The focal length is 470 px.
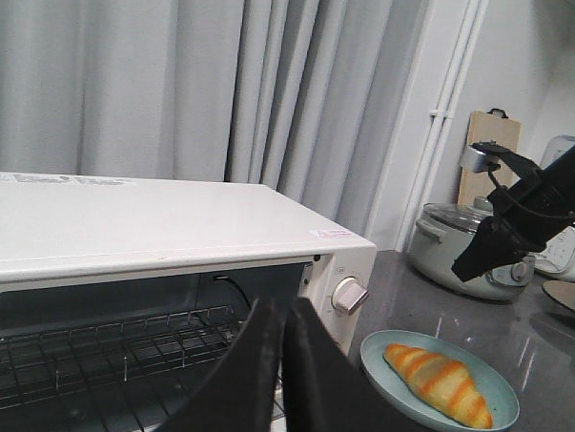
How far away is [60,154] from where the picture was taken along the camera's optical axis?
620 mm

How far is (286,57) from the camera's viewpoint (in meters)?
0.765

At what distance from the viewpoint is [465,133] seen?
42.63 inches

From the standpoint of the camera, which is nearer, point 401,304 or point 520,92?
point 401,304

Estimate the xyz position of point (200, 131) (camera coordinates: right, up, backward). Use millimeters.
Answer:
(-137, 134, -736)

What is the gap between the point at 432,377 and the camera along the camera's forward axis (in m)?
0.570

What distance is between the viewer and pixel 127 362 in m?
0.494

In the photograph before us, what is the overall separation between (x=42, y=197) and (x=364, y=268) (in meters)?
0.298

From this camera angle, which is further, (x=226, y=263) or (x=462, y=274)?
(x=462, y=274)

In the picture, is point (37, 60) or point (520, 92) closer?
point (37, 60)

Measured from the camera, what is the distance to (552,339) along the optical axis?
2.611 feet

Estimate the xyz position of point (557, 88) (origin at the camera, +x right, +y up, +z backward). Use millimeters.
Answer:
(683, 324, -1195)

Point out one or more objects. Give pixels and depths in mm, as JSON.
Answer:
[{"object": "roll", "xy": [438, 383], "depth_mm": 560}]

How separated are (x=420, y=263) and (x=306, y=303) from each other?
2.978ft

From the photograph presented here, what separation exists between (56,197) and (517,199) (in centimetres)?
44.2

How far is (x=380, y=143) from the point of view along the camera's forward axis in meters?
0.954

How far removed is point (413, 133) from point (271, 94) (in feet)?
1.253

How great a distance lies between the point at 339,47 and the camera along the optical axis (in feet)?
2.713
